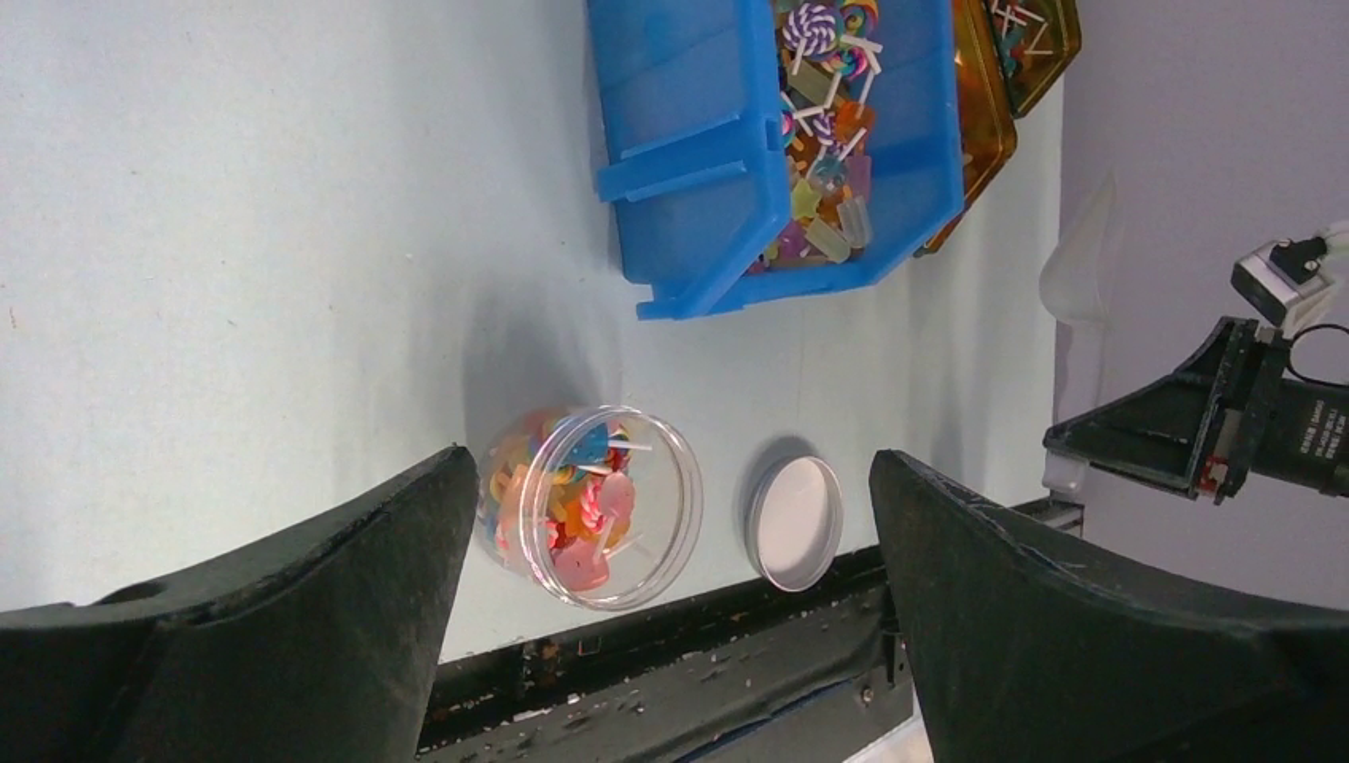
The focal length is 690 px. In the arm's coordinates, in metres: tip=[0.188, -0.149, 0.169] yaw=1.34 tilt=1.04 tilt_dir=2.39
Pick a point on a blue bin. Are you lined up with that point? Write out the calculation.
Blue bin: pixel (686, 51)
Going straight down, the gripper lands at: (401, 414)
Gap right in the picture ≈ 0.093 m
Gap up in the picture ≈ 0.148 m
Picture right, in the arm's axes = (cos(yaw), sin(yaw)) = (cos(1.34), sin(1.34)) = (0.229, 0.973)
Picture up, in the arm's axes = (-sin(yaw), cos(yaw)) = (-0.973, 0.229)
Move = gap right · picture right + gap up · picture up = 0.093 · (0.229, 0.973) + 0.148 · (-0.973, 0.229) = (-0.123, 0.124) m
Goal = tip + move = (0.188, -0.149) + (-0.123, 0.124) = (0.065, -0.025) m
Distance to move = √((-0.123)² + 0.124²) = 0.175 m
Lined up (within 0.02 m)? 0.175 ≥ 0.02, so no
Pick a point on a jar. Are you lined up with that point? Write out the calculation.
Jar: pixel (592, 480)
Going straight down, the gripper lands at: (401, 414)
Gap right in the picture ≈ 0.073 m
Gap up in the picture ≈ -0.032 m
Picture right, in the arm's axes = (cos(yaw), sin(yaw)) = (cos(1.34), sin(1.34)) = (0.229, 0.973)
Picture up, in the arm's axes = (-sin(yaw), cos(yaw)) = (-0.973, 0.229)
Move = gap right · picture right + gap up · picture up = 0.073 · (0.229, 0.973) + (-0.032) · (-0.973, 0.229) = (0.048, 0.064) m
Goal = tip + move = (0.188, -0.149) + (0.048, 0.064) = (0.236, -0.085) m
Distance to move = √(0.048² + 0.064²) = 0.080 m
Lined up (within 0.02 m)? 0.080 ≥ 0.02, so no
